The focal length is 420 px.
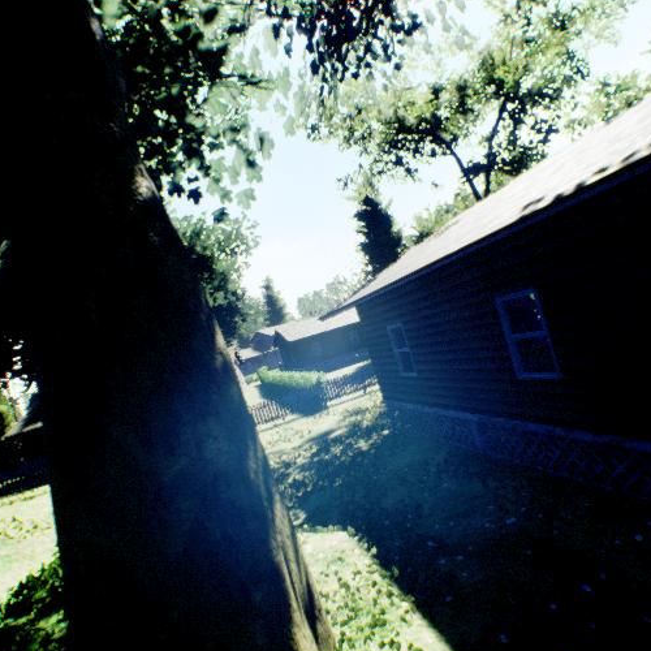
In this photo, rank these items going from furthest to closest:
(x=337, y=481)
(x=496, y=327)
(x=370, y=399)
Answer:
1. (x=370, y=399)
2. (x=337, y=481)
3. (x=496, y=327)

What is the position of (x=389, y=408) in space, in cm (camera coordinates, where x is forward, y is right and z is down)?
(1446, 226, 295)

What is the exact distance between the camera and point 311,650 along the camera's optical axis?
307cm

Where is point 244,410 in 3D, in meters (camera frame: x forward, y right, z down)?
(3.83, -0.76, 0.81)

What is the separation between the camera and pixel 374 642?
427cm

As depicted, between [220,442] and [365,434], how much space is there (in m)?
12.2

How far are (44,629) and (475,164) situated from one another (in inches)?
1007

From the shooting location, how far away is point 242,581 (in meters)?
2.85

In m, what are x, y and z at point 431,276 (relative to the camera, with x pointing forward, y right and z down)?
(9.73, 2.45, -1.09)

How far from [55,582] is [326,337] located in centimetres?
4501

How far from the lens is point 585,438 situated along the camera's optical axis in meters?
6.60

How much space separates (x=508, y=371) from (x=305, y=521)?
211 inches

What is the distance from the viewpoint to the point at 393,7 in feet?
33.2

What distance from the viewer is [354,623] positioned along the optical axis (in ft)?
15.1

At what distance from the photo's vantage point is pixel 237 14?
10.8 meters

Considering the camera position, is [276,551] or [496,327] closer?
[276,551]

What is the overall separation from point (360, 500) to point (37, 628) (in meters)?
6.29

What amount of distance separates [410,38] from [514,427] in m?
9.42

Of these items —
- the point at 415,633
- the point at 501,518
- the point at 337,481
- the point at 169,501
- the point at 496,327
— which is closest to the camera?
the point at 169,501

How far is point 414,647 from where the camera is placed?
3967 mm

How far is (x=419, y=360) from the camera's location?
11312 mm

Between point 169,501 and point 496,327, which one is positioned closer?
point 169,501
